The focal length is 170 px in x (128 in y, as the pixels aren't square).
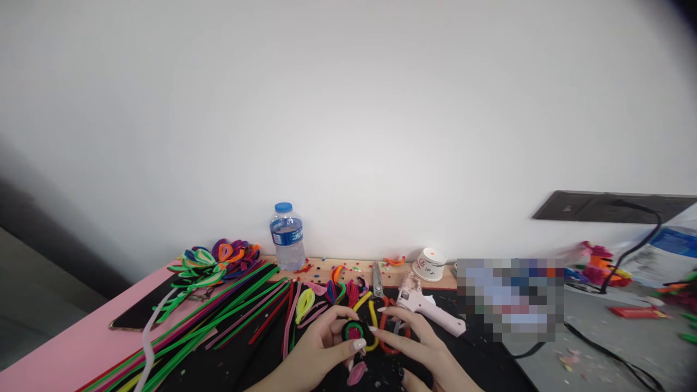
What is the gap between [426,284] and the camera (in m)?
0.39

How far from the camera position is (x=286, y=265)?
1.326 feet

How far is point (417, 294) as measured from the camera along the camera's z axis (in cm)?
33.8

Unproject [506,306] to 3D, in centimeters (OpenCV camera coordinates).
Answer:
(30.9, 28.7, 33.6)

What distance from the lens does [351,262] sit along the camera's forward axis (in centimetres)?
44.6

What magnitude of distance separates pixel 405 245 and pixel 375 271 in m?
0.11

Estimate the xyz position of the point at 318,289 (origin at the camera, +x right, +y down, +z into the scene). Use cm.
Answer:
(-6.3, 25.7, 35.6)

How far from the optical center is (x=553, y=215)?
35.2cm

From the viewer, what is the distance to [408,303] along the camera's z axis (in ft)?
1.04

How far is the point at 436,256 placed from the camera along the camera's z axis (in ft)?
1.28

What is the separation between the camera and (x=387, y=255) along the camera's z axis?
454 millimetres

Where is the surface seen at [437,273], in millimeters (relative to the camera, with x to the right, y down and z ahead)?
(204, 234, 394)

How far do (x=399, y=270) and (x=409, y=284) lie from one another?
69mm

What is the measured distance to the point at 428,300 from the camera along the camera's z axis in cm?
33.1

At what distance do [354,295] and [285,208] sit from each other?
266mm
